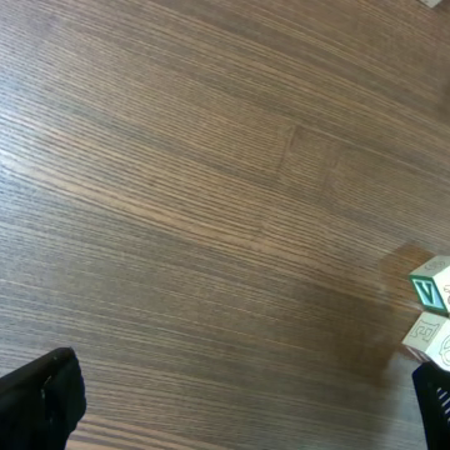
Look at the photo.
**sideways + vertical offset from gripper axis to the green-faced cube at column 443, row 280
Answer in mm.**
Right: 116 mm and down: 87 mm.

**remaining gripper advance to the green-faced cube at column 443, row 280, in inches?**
Around 6.6 in.

